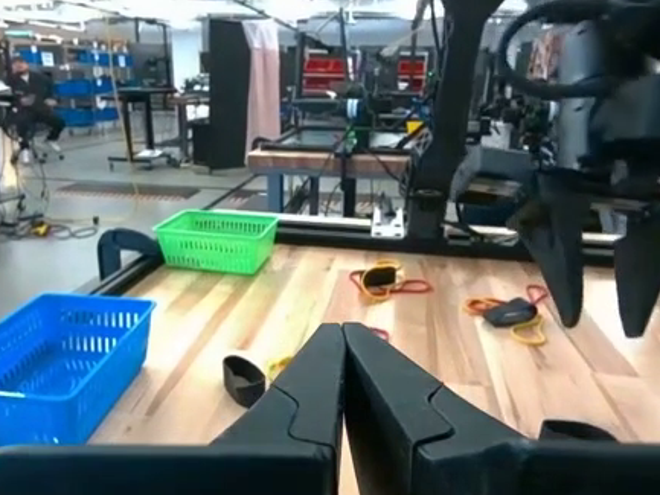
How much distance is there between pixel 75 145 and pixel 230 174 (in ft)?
5.620

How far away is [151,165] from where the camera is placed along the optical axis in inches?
219.28

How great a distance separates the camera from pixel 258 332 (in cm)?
50.1

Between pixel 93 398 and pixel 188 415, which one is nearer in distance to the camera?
pixel 93 398

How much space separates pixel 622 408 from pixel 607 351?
0.100 m

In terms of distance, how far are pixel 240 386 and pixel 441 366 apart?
0.611 ft

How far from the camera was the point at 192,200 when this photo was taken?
4364 mm

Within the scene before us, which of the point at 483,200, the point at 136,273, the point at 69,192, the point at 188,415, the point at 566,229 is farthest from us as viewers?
the point at 69,192

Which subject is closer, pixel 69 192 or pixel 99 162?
pixel 69 192

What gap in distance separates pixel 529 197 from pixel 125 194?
15.734 ft

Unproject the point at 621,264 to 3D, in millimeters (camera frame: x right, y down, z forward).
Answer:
(186, 11, 327)

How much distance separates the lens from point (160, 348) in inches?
18.33

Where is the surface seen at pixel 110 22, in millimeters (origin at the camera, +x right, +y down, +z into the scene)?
(-2027, -2079, 4462)

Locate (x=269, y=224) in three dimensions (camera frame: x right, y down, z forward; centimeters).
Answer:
(-8.6, -3.1, 68.4)

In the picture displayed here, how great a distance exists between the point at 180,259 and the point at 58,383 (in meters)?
0.272

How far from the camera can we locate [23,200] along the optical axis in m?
3.949

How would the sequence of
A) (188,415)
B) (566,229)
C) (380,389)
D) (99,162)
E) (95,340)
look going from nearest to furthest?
(380,389), (566,229), (188,415), (95,340), (99,162)

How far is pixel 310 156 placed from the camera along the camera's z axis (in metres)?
1.778

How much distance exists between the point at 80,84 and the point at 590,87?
516.1cm

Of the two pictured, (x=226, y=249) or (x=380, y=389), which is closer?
(x=380, y=389)

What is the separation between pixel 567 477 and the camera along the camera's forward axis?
36mm

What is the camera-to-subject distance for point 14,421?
30.1 centimetres

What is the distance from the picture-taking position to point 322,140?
6.920 feet
